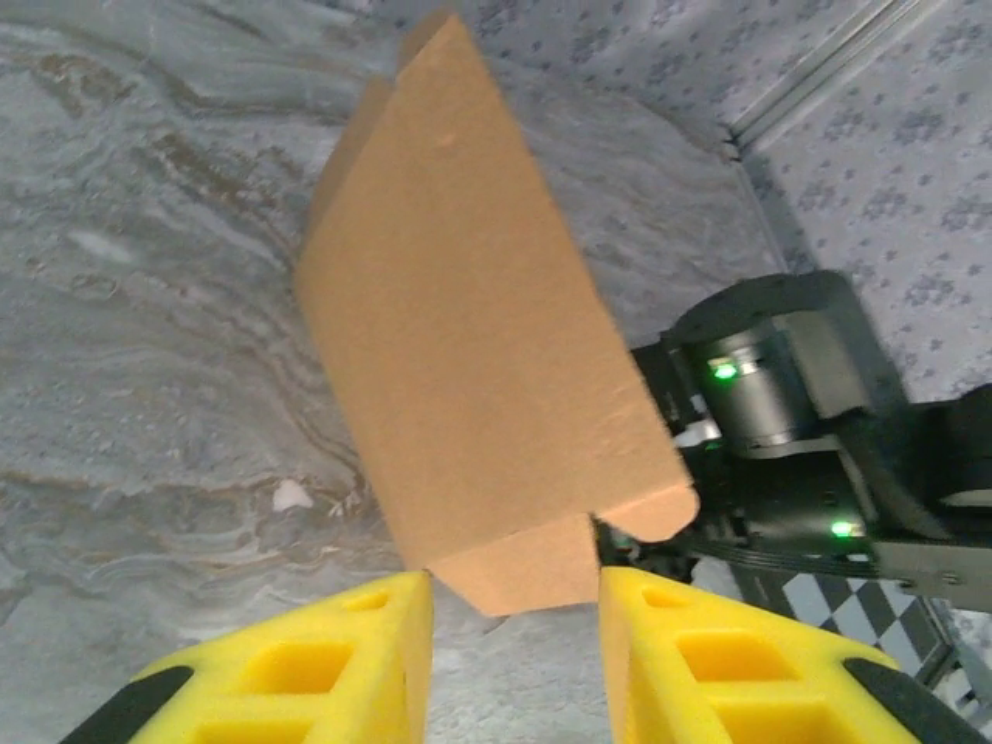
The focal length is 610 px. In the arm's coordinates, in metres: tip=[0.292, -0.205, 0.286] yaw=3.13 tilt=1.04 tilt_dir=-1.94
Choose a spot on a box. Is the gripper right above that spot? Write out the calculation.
Box: at (465, 326)
Spot straight below the gripper: (235, 664)
Error right in the picture: about 0.042 m
Error up in the picture: about 0.121 m
Picture right, in the arm's axes = (cos(yaw), sin(yaw)) = (cos(3.13), sin(3.13)) = (-1.000, 0.012)
Picture up, in the arm's axes = (-sin(yaw), cos(yaw)) = (-0.012, -1.000)
Move = error right * picture right + error up * picture up = 0.042 * (-1.000, 0.012) + 0.121 * (-0.012, -1.000) = (-0.043, -0.120) m
Target = tip + move = (0.292, -0.205) + (-0.043, -0.120) = (0.249, -0.325) m
Length of the move = sqrt((-0.043)^2 + (-0.120)^2) = 0.127 m
Lined up (within 0.02 m)? 0.127 >= 0.02, so no
